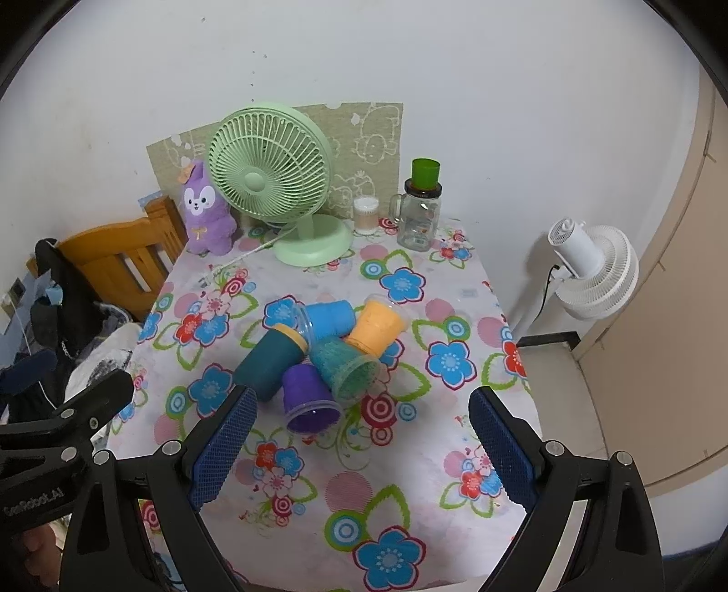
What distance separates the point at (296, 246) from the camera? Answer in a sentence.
The distance from the camera to the point at (296, 246) comes out to 56.3 cm.
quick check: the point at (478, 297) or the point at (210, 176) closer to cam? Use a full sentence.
Checking the point at (478, 297) against the point at (210, 176), the one with less depth is the point at (210, 176).
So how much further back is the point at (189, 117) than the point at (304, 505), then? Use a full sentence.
With the point at (304, 505) set to zero depth, the point at (189, 117) sits at 13.2 cm.
